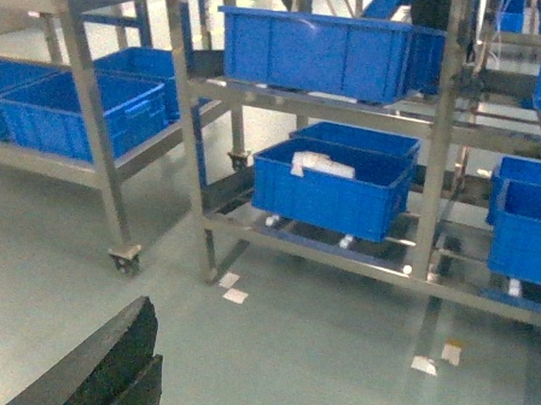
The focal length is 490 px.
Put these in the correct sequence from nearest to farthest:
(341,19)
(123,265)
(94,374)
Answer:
(94,374), (341,19), (123,265)

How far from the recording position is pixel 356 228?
1336mm

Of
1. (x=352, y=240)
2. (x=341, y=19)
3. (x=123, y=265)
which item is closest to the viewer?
(x=341, y=19)

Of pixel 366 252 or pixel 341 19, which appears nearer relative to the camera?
pixel 341 19

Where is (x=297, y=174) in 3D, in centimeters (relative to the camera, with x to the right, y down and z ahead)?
(7.8, -7.9, 136.9)

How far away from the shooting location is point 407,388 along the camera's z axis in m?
1.233

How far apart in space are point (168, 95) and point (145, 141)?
0.200 m

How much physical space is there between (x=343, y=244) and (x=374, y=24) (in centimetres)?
59.2

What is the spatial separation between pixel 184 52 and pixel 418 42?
561 millimetres

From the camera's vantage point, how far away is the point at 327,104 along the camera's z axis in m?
1.082

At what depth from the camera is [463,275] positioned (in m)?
1.397

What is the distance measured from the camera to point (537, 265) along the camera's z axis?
1139 mm

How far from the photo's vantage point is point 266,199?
1458 millimetres

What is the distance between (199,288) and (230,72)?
2.342 feet

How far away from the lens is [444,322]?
1.418 m

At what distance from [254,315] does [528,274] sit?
0.777 m

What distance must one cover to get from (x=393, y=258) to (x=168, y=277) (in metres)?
0.739

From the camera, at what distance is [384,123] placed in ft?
3.379

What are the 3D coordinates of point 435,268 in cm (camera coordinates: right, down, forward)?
(45.3, 18.2, 131.1)

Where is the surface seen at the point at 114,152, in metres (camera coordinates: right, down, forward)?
(-0.466, -0.151, 1.517)

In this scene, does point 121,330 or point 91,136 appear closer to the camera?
point 121,330

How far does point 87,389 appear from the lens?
0.255 ft

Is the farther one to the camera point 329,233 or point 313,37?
point 329,233
